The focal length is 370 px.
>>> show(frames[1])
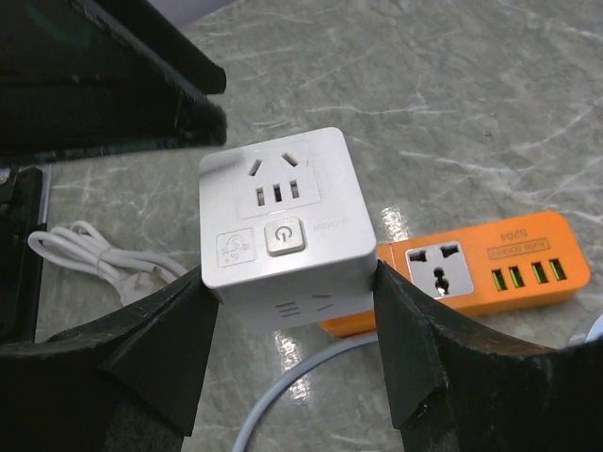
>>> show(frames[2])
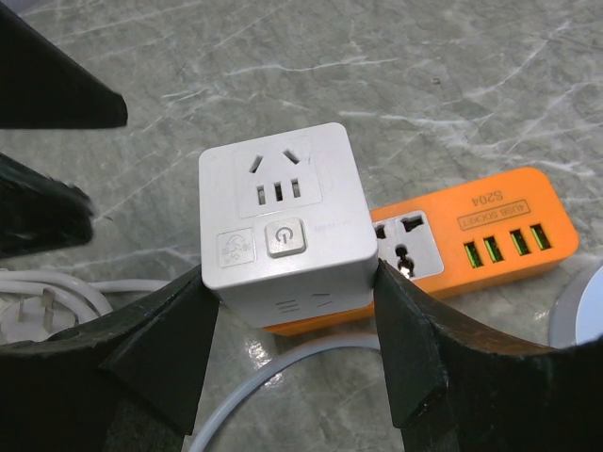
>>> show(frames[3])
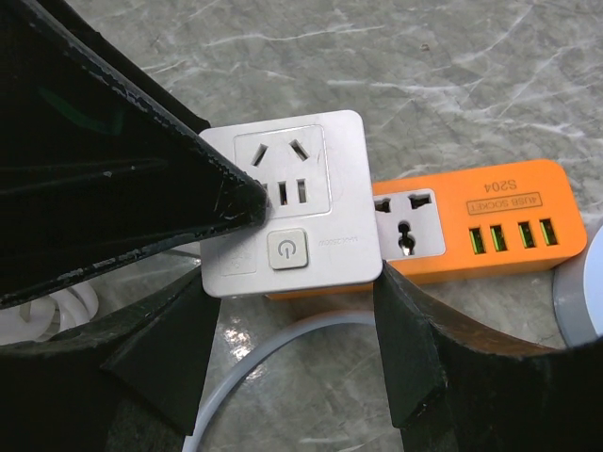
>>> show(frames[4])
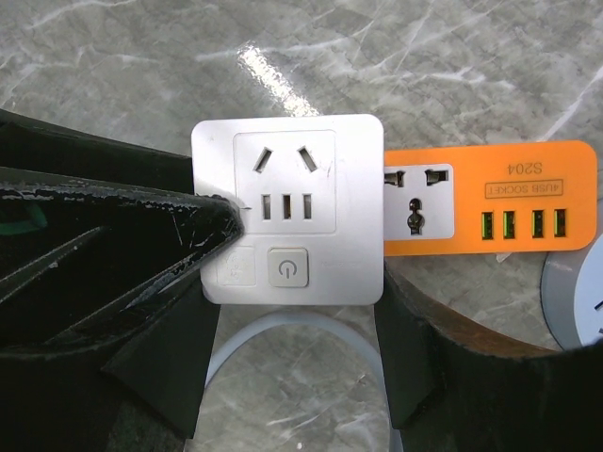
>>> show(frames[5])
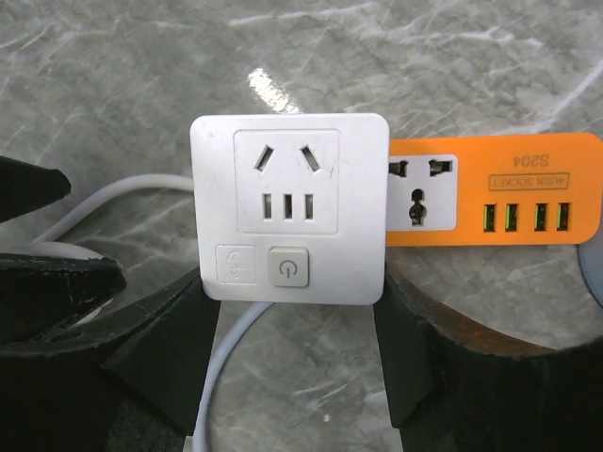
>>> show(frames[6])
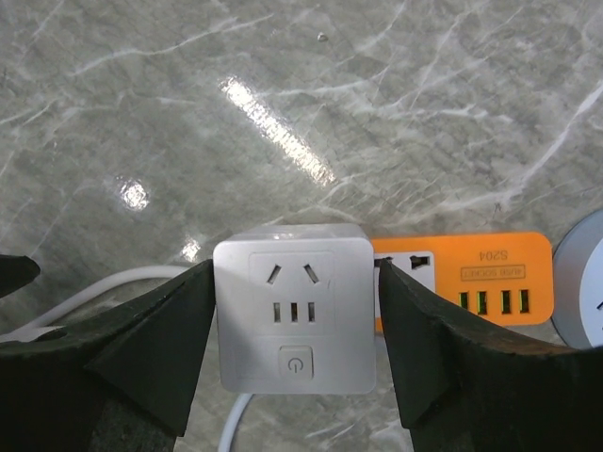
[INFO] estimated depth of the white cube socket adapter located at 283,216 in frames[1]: 0.128 meters
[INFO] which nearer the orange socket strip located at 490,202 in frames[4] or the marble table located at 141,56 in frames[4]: the orange socket strip
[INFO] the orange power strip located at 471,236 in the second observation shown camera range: 0.178 meters
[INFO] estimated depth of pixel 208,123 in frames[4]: 0.113 meters
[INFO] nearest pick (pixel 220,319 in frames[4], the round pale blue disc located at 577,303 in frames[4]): the round pale blue disc located at 577,303 in frames[4]
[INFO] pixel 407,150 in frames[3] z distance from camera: 0.223 meters
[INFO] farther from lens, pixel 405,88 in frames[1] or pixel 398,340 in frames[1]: pixel 405,88 in frames[1]
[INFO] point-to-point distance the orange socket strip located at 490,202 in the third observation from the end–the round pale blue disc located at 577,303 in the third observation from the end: 0.061 meters
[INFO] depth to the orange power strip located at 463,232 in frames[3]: 0.172 meters
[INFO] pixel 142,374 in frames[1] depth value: 0.083 meters
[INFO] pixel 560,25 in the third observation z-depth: 0.231 meters
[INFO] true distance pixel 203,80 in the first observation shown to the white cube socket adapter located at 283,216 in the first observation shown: 0.121 meters
